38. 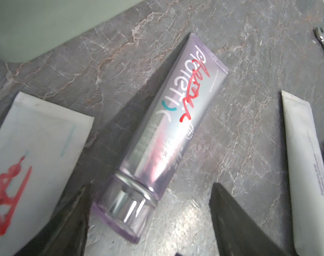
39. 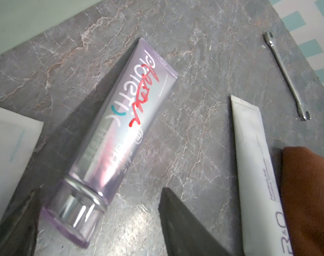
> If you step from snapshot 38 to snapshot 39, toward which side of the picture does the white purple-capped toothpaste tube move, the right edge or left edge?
left edge
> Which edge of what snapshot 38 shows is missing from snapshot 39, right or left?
left
